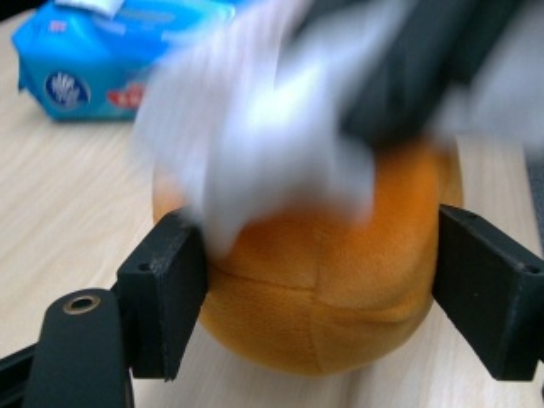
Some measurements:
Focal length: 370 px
- What distance separates pixel (201, 332) from the camera? In centimetres, please. Tell me briefly.
- It's roughly 17.5 cm from the lens.
- which is deeper pixel (96, 182) or pixel (223, 260)
Tell me briefly.
- I think pixel (96, 182).
- Distance from camera to pixel (94, 215) minus distance to pixel (485, 291): what is it? In centimetres, please. Tell me briefly.
- I'd say 15.9 cm.
- Guess how far pixel (500, 194) is from the lens. In centimetres, please. Tell me briefly.
- It's about 22.4 cm away.
- is the camera less than 14 cm away from pixel (77, 130)
- No.
- Measure pixel (485, 291) to pixel (500, 194), straight line. In centimetres, please. Tell me briefly.
- Close to 17.9 cm.
